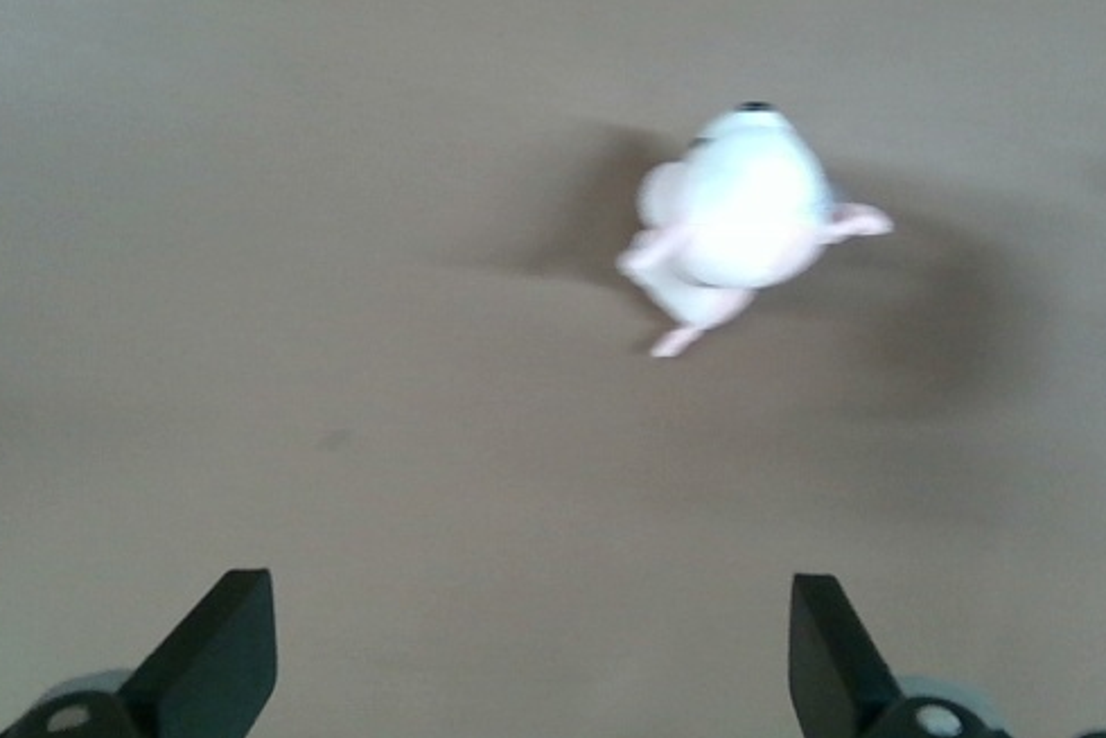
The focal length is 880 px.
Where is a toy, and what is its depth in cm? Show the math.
Position in the image: (739, 215)
Opposite edges: (690, 149), (770, 285)
Apparent size = sqrt((770 - 690)**2 + (285 - 149)**2) = 158 px
Actual size ~ 9.6 cm
Distance = focal length * actual size / apparent size = 880 * 9.6 / 158 = 53.5 cm
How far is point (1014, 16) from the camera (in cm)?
70.0
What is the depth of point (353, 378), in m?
0.64
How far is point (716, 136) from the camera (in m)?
0.53
